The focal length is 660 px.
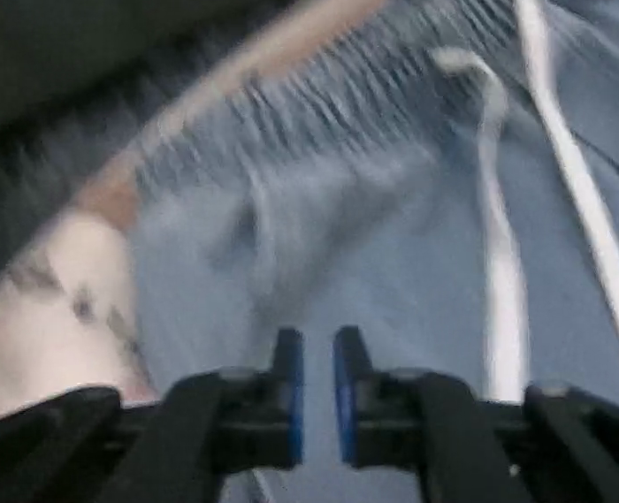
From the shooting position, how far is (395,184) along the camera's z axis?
239 millimetres

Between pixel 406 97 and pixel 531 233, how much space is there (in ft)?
0.243

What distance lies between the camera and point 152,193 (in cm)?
22.2

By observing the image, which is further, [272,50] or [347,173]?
[272,50]

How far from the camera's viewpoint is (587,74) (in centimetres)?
26.5

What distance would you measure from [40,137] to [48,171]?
2.0cm

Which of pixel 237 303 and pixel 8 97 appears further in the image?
pixel 8 97

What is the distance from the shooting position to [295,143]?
0.229m

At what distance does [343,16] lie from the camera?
309 mm

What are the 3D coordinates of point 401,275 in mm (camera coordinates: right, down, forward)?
(32, 9, 226)

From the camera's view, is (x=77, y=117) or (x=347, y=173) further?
(x=77, y=117)

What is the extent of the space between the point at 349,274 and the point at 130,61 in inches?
6.46

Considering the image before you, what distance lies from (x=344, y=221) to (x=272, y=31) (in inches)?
5.48

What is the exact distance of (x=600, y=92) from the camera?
0.261m

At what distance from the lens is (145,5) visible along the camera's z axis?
259mm

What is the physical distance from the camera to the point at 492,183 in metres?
0.242

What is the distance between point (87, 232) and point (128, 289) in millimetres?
33

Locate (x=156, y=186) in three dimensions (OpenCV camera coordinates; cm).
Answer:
(-5.4, -2.2, 22.2)

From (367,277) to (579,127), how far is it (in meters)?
0.117

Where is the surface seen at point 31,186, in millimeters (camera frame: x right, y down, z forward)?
(-126, -26, 271)

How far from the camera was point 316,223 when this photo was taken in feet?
0.709
